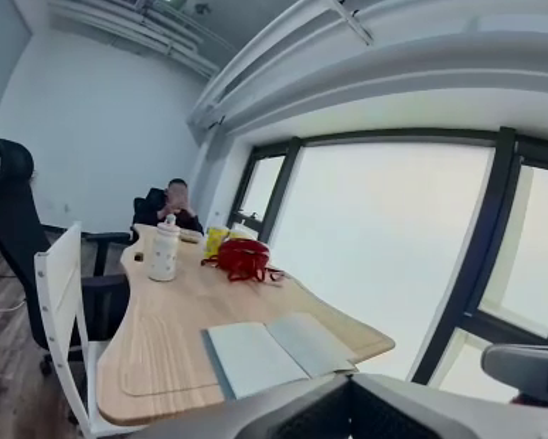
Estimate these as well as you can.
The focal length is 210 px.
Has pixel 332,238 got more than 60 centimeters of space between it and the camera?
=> yes
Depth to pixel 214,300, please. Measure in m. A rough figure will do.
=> 0.60 meters
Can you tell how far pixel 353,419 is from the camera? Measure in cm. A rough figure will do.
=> 7 centimeters
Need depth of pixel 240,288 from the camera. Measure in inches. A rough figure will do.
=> 30 inches
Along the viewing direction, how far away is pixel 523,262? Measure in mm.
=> 457 millimeters
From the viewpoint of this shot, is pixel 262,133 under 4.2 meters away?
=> yes
